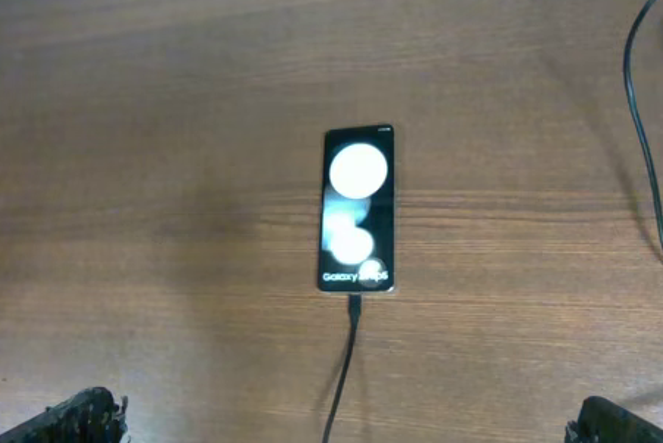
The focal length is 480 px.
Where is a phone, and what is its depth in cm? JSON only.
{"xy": [359, 189], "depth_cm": 46.0}
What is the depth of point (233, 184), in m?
0.502
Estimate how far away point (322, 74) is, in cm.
51.7
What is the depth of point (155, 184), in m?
0.526
